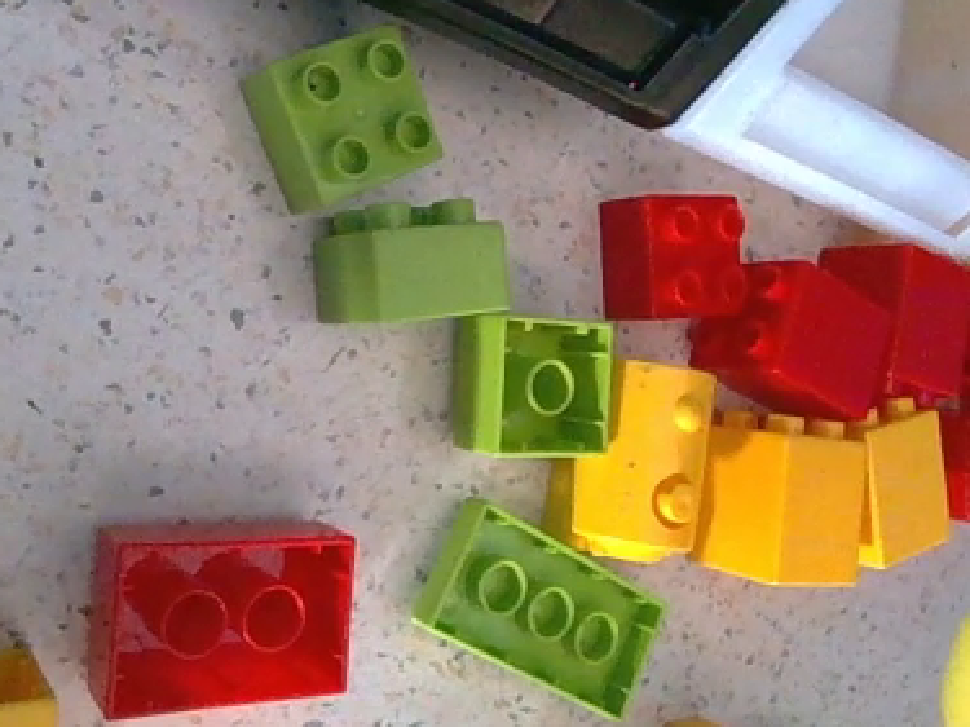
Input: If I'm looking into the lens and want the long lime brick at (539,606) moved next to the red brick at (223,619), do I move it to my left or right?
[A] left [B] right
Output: B
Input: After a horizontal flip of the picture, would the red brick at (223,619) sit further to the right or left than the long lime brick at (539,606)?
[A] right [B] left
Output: A
